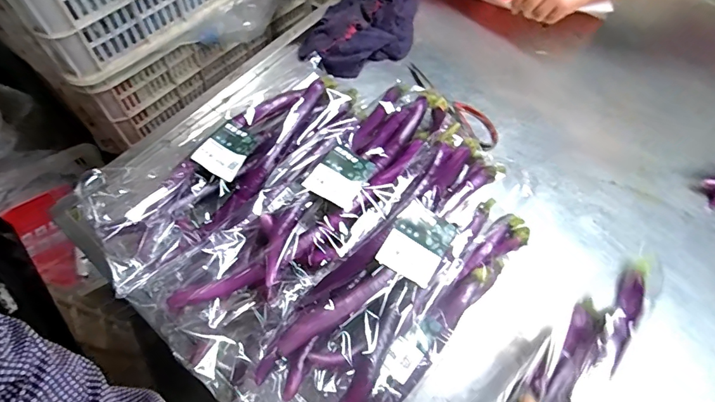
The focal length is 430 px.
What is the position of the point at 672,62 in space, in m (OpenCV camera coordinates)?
(0.553, -0.242, 0.780)

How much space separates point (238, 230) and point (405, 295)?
222 millimetres

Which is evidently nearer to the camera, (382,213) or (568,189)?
(382,213)

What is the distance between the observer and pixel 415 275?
0.459 meters

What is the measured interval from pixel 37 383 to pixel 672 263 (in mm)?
738

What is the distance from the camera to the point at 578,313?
0.458m

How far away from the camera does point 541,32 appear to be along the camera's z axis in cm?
79.5

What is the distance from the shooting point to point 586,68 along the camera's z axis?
775 mm

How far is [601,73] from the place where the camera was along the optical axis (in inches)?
30.41

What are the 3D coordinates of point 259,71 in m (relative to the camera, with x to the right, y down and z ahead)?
(-0.159, -0.210, 0.706)

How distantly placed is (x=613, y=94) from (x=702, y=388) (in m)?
0.468

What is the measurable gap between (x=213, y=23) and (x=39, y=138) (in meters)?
0.807

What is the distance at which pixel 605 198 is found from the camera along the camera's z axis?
0.652 metres

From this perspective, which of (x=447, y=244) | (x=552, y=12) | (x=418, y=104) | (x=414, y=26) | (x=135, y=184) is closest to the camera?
(x=447, y=244)

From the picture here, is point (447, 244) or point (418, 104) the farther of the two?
point (418, 104)

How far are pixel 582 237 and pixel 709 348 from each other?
0.662 ft

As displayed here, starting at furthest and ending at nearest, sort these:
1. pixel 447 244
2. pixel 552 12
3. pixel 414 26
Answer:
pixel 414 26, pixel 552 12, pixel 447 244

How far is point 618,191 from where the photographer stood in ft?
2.164

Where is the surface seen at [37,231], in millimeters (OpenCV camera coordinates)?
(-824, 79, 1101)

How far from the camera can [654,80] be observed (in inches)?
30.27

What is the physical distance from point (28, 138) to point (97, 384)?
4.256 feet

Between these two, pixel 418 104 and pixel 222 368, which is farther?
pixel 418 104

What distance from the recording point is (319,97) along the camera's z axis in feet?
2.027
